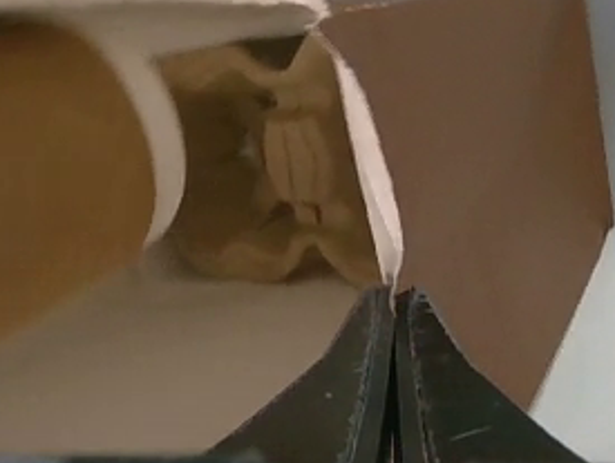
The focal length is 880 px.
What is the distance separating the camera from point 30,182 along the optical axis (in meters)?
0.191

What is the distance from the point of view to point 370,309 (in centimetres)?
13.1

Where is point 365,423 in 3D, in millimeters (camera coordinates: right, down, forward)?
(6, 19, 89)

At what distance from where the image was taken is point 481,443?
0.267ft

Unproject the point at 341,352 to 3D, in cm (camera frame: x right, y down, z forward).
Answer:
(0.4, 1.5, 11.1)

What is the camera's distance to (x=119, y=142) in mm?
213

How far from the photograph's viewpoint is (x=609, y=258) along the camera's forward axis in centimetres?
38.0

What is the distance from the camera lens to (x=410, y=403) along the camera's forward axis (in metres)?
0.094

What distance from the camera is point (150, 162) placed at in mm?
223

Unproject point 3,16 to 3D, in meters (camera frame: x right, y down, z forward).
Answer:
(-0.068, -0.048, 0.202)

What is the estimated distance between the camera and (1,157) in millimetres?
185

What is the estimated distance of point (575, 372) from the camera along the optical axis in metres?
0.403
